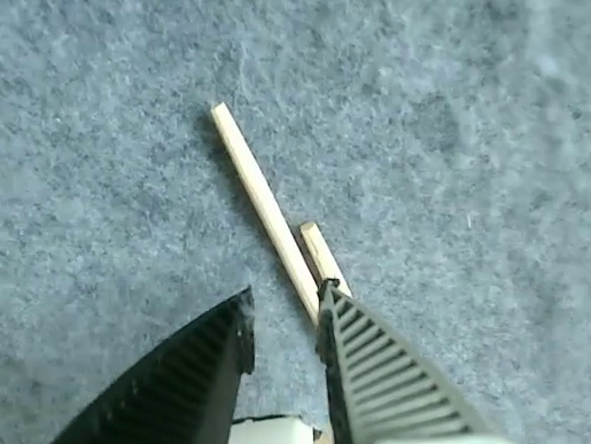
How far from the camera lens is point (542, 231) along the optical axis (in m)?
0.14

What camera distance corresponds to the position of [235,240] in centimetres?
14.7

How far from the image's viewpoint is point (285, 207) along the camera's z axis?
14.4cm

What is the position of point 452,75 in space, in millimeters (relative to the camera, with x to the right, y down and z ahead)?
(38, -35, 127)

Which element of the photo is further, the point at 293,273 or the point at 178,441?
the point at 293,273

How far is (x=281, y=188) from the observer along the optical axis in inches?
5.57

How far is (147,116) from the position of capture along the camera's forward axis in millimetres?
133

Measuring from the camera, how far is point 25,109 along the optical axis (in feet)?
0.44

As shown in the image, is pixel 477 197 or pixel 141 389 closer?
pixel 141 389

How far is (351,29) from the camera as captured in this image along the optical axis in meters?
0.12

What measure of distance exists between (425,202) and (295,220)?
1.41 inches

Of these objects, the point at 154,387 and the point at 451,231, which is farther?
the point at 451,231

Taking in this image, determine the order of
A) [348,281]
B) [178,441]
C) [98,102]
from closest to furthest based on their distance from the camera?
1. [178,441]
2. [98,102]
3. [348,281]

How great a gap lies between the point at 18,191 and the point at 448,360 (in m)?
0.14

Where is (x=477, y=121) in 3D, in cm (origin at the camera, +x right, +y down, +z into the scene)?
(4.6, -2.5, 13.2)

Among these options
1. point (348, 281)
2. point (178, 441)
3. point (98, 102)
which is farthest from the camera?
point (348, 281)

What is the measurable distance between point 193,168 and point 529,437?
146 mm

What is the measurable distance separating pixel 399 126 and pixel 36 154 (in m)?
0.10

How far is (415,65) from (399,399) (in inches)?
3.09

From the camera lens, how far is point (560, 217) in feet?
0.47

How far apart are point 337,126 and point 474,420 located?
0.254ft

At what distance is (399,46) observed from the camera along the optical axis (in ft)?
0.41

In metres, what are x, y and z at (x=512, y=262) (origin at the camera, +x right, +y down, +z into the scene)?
(0.062, 0.011, 0.150)
